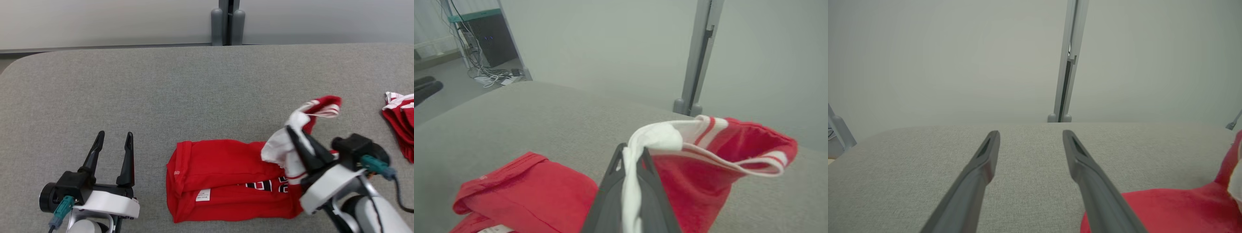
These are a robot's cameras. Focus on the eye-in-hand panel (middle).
Q1. Tell me how far it is between the spot at pixel 444,41 and the grey table at pixel 543,110. In millimeters, please. Leave out the unit.
A1. 2542

Q2. Tell me the distance from the viewpoint to the grey table at pixel 543,110. In millimeters, please. Leave out the unit.
A2. 427

Q3. Determine whether the grey post at pixel 699,61 is located at a distance greater than 1000 millimetres from the camera.
A3. No.

Q4. How far apart, point to point, are the spot at pixel 573,18 and the grey post at pixel 699,61? In millimeters, please. Leave out the unit.
A4. 559

